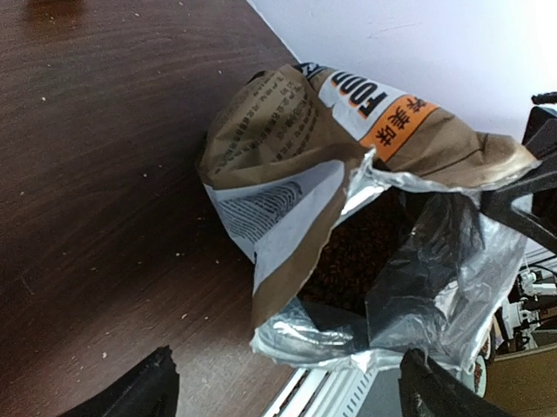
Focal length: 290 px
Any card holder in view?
No
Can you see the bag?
Yes
